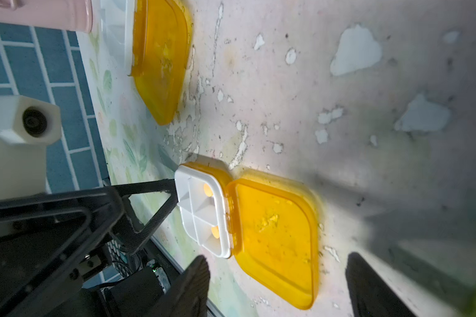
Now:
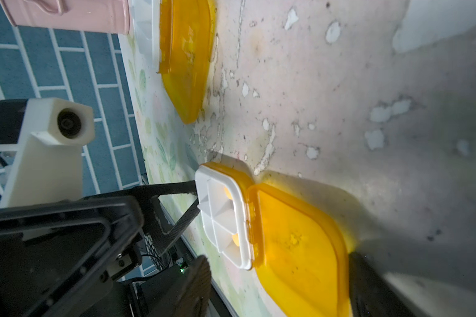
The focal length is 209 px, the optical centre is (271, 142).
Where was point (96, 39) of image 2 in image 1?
[48, 35]
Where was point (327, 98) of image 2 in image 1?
[288, 105]
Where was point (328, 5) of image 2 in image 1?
[287, 36]
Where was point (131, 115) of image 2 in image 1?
[90, 116]
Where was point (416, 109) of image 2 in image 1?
[346, 115]
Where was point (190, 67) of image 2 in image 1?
[166, 73]
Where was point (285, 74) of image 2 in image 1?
[255, 85]
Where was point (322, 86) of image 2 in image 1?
[284, 96]
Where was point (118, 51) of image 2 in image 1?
[75, 48]
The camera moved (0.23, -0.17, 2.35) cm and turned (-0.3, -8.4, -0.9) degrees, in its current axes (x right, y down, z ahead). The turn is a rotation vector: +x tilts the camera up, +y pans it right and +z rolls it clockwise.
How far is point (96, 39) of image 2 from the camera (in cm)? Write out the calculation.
In image 1: (48, 35)
Lens distortion: small, but non-square pixels can throw off triangulation
Estimated depth ≈ 42.1 cm
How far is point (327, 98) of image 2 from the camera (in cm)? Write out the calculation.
In image 1: (288, 105)
Lens distortion: small
Without the rotation = (288, 105) rotated by (0.3, 8.4, 0.9) degrees = (320, 104)
Parallax in x = 320 - 327 = -7 px, too small to triangulate
Estimated depth ≈ 8.7 cm
